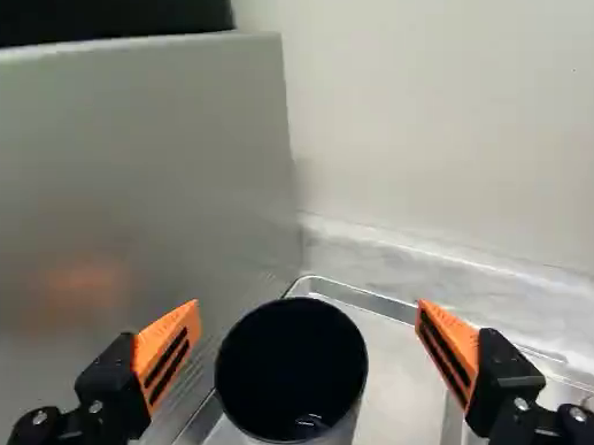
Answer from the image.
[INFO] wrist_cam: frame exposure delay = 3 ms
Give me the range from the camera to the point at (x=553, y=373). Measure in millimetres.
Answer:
The distance between the lens and the point at (x=553, y=373) is 286 mm.
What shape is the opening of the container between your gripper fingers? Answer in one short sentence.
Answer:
The opening of the container is round.
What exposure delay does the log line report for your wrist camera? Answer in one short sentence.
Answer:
The reported exposure delay is 3 ms.
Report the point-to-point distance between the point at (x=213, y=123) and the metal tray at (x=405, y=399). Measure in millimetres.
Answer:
The vector from the point at (x=213, y=123) to the metal tray at (x=405, y=399) has a length of 321 mm.
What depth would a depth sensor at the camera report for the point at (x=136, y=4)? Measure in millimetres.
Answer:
The point at (x=136, y=4) lies at roughly 180 mm from the camera.
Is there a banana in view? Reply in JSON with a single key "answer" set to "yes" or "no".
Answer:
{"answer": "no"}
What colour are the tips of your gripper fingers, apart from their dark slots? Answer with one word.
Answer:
Orange
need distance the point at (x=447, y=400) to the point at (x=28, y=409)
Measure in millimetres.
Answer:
The straight-line distance between the point at (x=447, y=400) and the point at (x=28, y=409) is 335 mm.
